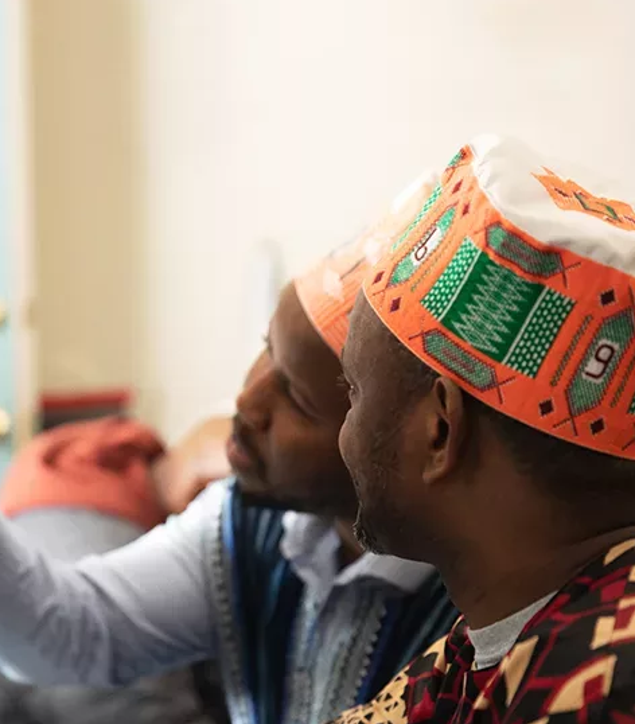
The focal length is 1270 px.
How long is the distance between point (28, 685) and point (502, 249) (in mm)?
1097

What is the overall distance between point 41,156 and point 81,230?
19 centimetres

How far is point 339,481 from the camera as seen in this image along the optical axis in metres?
1.19

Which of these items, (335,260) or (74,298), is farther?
(74,298)

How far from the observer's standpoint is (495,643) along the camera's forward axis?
772 mm

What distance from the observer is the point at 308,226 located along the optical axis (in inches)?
98.6

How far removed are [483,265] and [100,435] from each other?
1609 mm

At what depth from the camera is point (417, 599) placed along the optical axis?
123 cm

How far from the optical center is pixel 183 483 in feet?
6.78

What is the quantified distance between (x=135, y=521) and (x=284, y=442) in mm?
887

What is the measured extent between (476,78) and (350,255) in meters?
1.10

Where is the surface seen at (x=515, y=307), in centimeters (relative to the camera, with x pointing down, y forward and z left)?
(-3, 72, -11)

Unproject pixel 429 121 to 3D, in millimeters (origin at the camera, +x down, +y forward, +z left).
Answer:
(-420, 2240, -197)

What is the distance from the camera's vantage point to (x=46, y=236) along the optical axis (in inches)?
113

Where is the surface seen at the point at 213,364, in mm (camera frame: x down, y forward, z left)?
(5, 2794, 230)

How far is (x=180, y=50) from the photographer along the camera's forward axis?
2.80 metres

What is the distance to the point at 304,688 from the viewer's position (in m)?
1.30

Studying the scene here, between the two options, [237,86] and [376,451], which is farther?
[237,86]

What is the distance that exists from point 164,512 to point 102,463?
0.14m

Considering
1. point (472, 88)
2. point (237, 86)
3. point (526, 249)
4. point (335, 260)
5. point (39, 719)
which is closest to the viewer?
point (526, 249)

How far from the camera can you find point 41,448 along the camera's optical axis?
2182 mm

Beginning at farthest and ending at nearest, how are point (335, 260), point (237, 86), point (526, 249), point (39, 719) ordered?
1. point (237, 86)
2. point (39, 719)
3. point (335, 260)
4. point (526, 249)

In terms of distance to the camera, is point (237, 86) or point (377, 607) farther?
point (237, 86)
